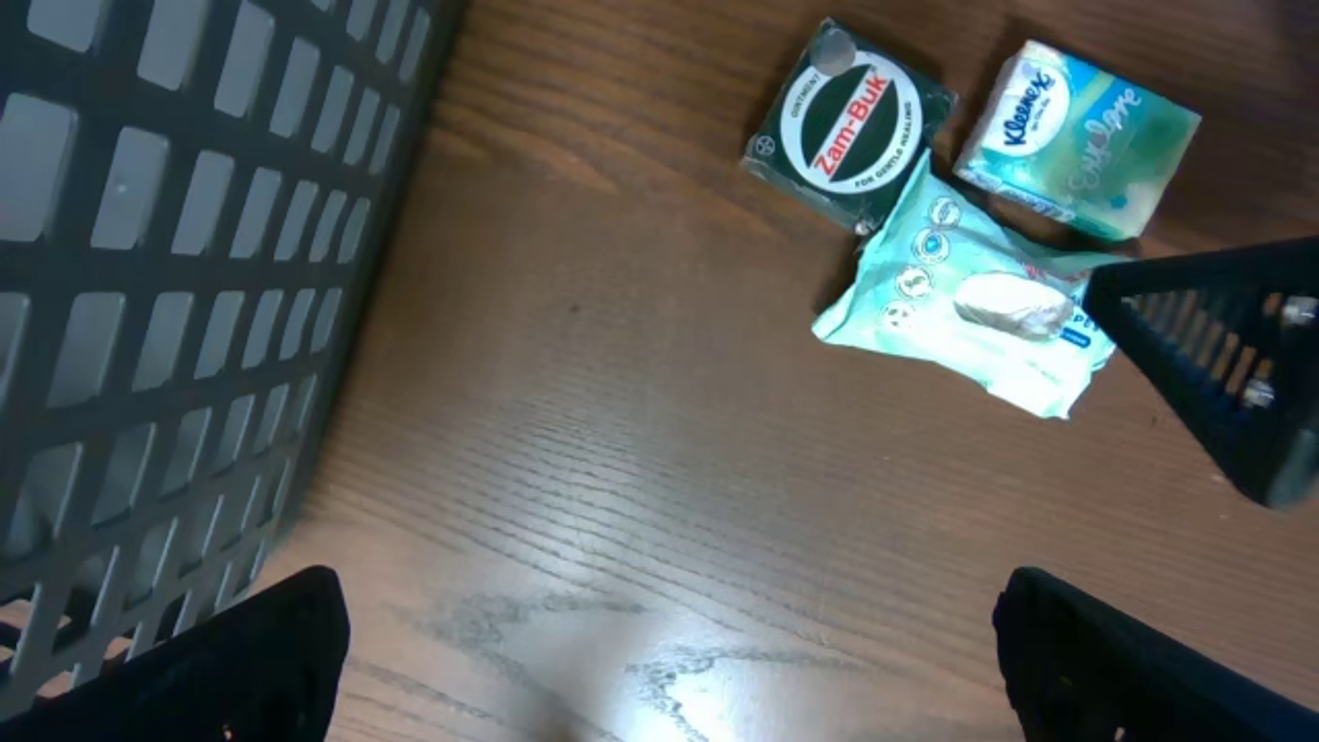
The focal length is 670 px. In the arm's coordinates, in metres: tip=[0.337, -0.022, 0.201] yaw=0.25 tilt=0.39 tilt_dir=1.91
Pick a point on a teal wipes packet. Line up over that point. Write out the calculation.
Teal wipes packet: pixel (963, 297)
Where the gripper would land: (679, 418)
Gap right in the image ≈ 0.115 m
Gap up in the image ≈ 0.054 m
Image right, in the arm's axes = (cos(yaw), sin(yaw)) = (cos(0.25), sin(0.25)) = (0.969, 0.247)
Image up, in the arm's axes = (-sin(yaw), cos(yaw)) = (-0.247, 0.969)
Move = gap right × image right + gap up × image up = 0.115 × (0.969, 0.247) + 0.054 × (-0.247, 0.969) = (0.098, 0.081) m
New position = tip + move = (0.337, -0.022) + (0.098, 0.081) = (0.435, 0.059) m
Distance to move = √(0.098² + 0.081²) = 0.127 m
Lined up before moving (within 0.02 m)? 0.127 ≥ 0.02, so no
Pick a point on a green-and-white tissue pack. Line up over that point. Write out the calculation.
Green-and-white tissue pack: pixel (1078, 143)
Where the gripper would land: (679, 418)
Gap right in the image ≈ 0.153 m
Gap up in the image ≈ 0.115 m
Image right, in the arm's axes = (cos(yaw), sin(yaw)) = (cos(0.25), sin(0.25)) = (0.969, 0.247)
Image up, in the arm's axes = (-sin(yaw), cos(yaw)) = (-0.247, 0.969)
Move = gap right × image right + gap up × image up = 0.153 × (0.969, 0.247) + 0.115 × (-0.247, 0.969) = (0.120, 0.149) m
New position = tip + move = (0.337, -0.022) + (0.120, 0.149) = (0.457, 0.127) m
Distance to move = √(0.120² + 0.149²) = 0.191 m
Lined up before moving (within 0.02 m)? 0.191 ≥ 0.02, so no
